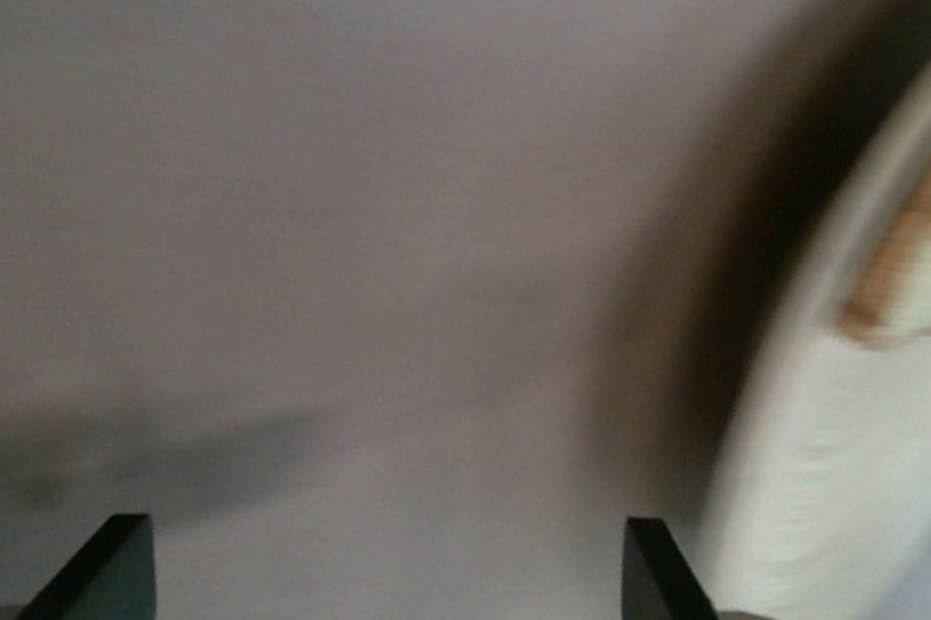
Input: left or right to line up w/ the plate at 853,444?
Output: Right.
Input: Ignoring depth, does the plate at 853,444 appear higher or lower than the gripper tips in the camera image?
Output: Higher.
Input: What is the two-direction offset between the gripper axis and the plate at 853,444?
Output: Right by 17.5cm, down by 2.3cm.
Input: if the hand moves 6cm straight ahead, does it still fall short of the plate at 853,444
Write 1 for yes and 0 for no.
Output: 1
